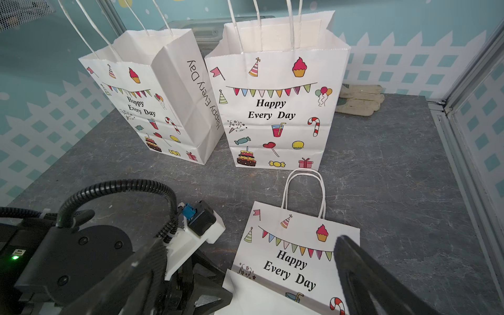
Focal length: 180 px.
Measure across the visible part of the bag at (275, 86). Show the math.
Actual size ≈ 21.3 cm
Edge pixels: (208, 69), (336, 102)
Size in pixels = √((336 - 208)² + (102 - 69)²) = 132 px
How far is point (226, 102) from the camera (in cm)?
32.7
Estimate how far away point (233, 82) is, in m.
0.29
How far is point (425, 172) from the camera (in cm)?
39.4
